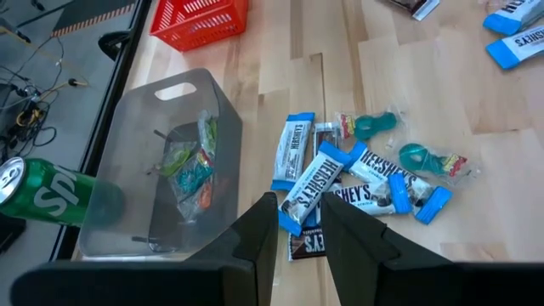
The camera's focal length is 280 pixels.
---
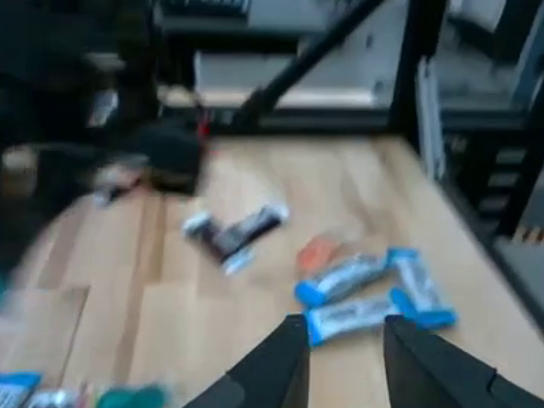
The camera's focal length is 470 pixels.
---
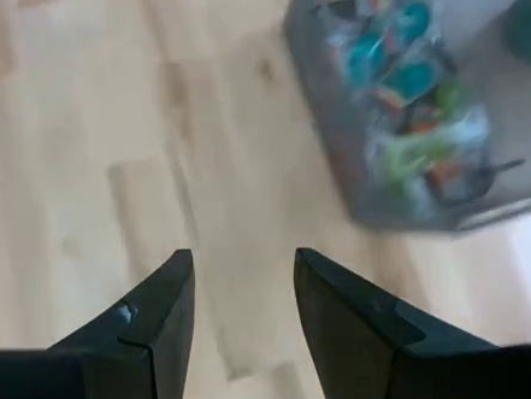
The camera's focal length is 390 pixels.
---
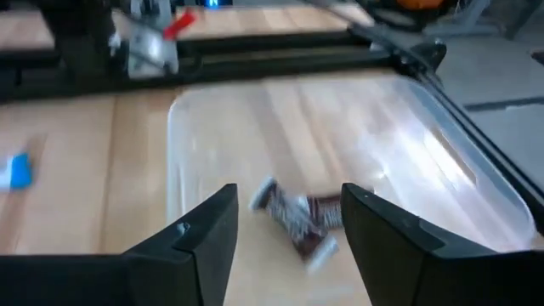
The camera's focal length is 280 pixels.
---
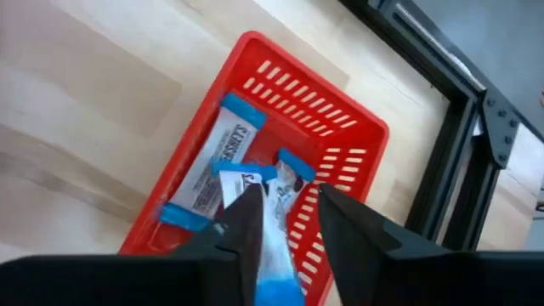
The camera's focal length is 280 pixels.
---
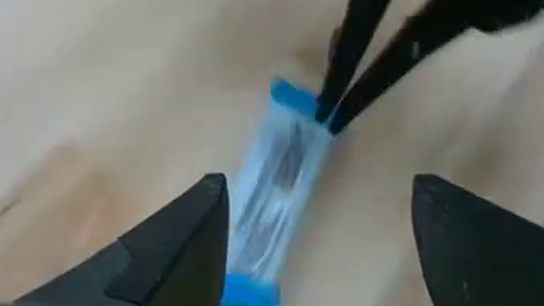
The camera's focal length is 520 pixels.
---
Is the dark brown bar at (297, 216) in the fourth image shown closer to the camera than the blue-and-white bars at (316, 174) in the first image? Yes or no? yes
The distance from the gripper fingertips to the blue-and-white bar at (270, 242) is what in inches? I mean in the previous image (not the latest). 2.9 inches
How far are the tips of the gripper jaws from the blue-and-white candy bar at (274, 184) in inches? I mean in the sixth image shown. 3.8 inches
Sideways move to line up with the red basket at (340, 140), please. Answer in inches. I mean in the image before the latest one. right by 1.7 inches
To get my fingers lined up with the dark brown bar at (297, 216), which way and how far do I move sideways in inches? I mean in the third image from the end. right by 0.4 inches
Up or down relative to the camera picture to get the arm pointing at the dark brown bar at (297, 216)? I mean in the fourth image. down
